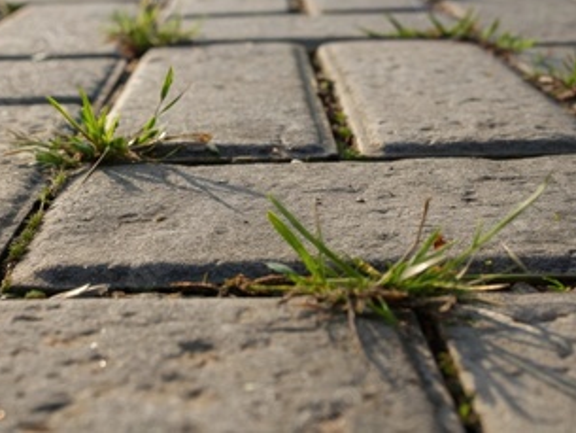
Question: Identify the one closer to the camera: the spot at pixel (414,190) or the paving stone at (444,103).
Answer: spot at pixel (414,190)

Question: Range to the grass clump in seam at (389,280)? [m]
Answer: 0.346

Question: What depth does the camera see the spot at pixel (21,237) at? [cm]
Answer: 38.6

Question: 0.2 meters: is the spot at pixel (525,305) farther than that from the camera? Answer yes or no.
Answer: yes

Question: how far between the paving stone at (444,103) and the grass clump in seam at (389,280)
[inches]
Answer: 6.7

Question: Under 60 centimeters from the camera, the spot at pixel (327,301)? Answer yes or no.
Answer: yes

